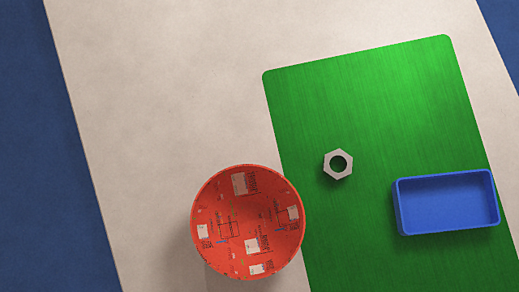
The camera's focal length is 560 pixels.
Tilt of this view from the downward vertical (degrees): 12
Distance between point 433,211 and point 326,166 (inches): 6.3
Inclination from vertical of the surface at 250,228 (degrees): 90
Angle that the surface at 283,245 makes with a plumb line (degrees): 41
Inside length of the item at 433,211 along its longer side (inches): 4.9
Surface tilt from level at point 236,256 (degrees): 40
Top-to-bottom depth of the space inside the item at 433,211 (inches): 1.0
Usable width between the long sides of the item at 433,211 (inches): 2.8
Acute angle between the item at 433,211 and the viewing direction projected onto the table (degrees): 83
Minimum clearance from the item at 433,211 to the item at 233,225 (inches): 5.2
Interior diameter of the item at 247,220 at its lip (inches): 5.5
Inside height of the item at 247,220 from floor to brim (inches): 2.6
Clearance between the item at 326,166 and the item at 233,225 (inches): 2.3
